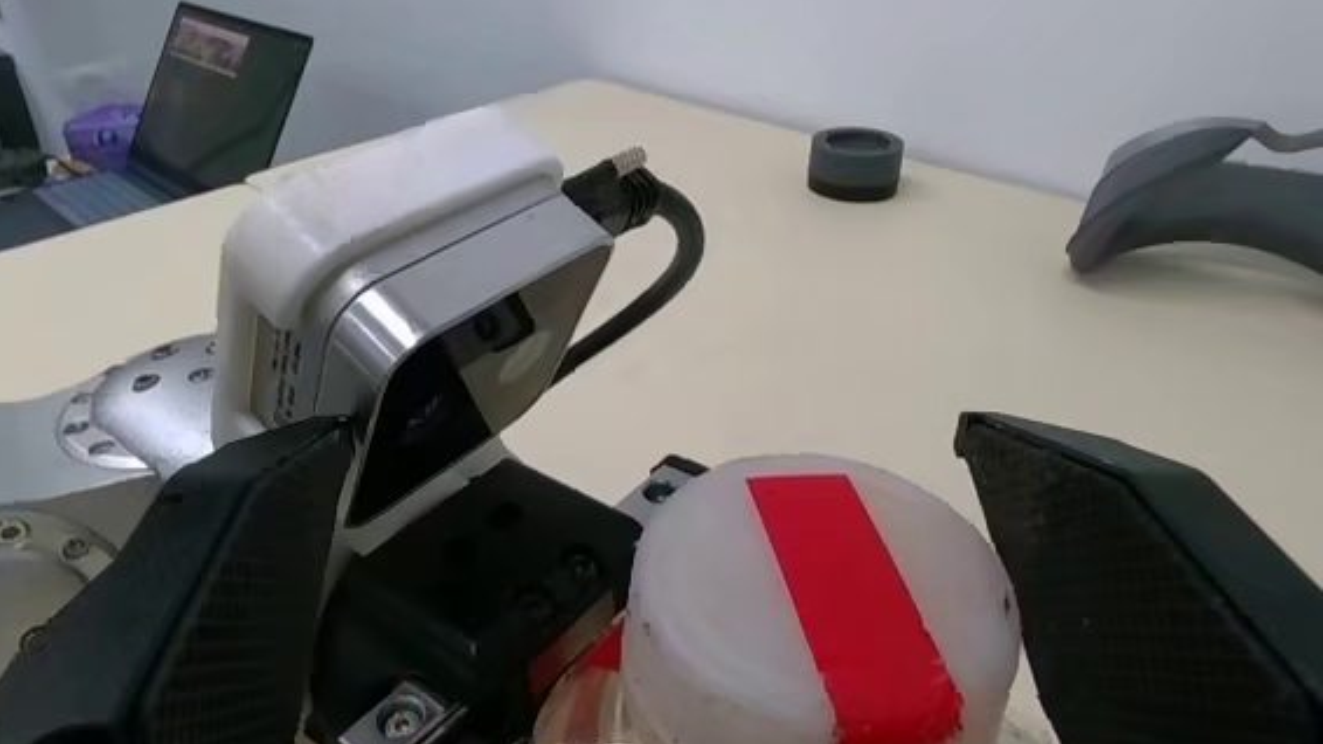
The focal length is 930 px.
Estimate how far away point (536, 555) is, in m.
0.144
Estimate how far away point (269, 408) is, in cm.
12.6
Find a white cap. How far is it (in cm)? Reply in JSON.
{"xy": [821, 646], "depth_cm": 7.5}
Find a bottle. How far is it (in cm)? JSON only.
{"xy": [791, 735], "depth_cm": 7.4}
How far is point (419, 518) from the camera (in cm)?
15.1
